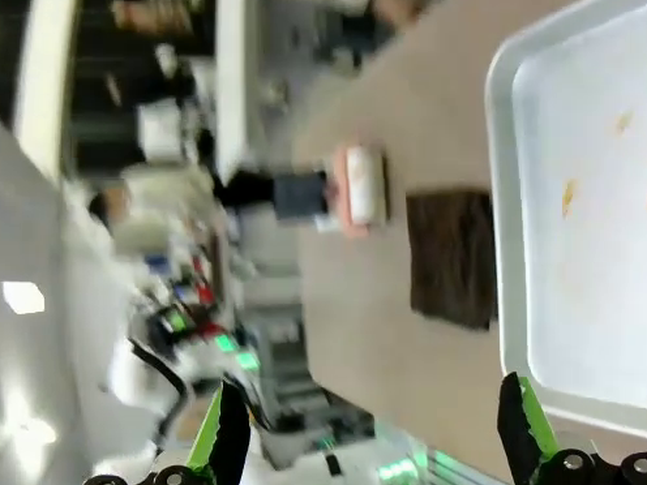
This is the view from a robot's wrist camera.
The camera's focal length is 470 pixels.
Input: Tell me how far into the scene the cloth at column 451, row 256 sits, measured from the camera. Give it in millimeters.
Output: I'd say 555 millimeters.
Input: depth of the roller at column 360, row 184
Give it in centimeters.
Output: Somewhere near 72.5 centimeters.
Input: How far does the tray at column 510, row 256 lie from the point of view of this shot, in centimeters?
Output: Maybe 45.0 centimeters.
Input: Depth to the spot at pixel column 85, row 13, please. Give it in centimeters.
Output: That's 460.8 centimeters.
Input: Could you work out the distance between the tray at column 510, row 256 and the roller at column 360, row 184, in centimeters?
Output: Just about 32.1 centimeters.
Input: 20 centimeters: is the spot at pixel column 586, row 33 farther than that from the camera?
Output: yes
